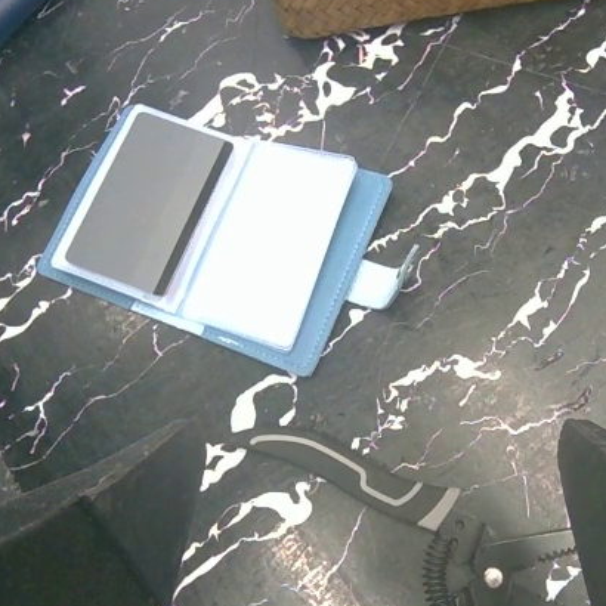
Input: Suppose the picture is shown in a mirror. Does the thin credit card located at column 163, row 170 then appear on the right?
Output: Yes
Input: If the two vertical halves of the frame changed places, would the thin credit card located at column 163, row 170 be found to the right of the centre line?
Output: Yes
